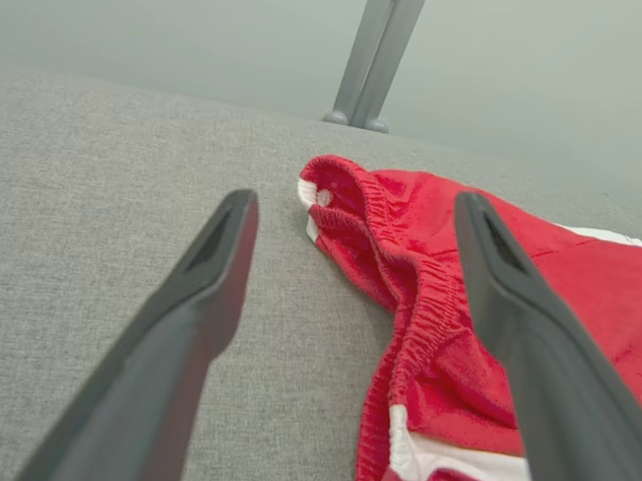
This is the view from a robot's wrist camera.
[INFO] depth of the point at (585,117) (centimeters): 79.6
[INFO] the point at (594,242) camera range (centimeters): 27.6
[INFO] farther object (the point at (358,27) | the point at (34,305)): point at (358,27)
